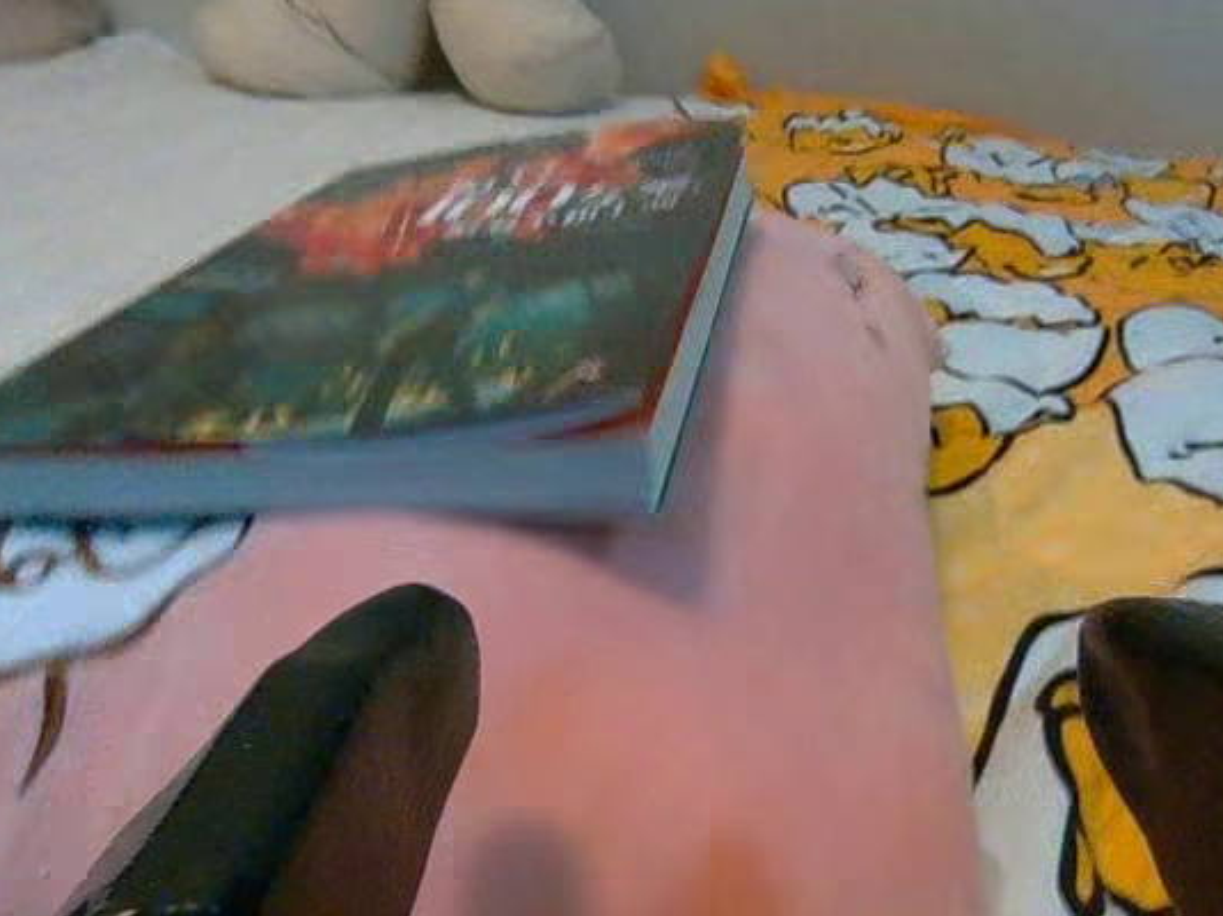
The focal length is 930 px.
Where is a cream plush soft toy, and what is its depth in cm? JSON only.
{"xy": [523, 56], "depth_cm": 97.3}
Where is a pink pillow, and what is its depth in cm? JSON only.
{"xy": [701, 887], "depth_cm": 13.6}
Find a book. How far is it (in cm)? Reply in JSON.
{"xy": [468, 330], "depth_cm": 19.3}
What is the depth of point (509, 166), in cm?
29.5
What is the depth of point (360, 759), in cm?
7.1
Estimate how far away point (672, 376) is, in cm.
16.7
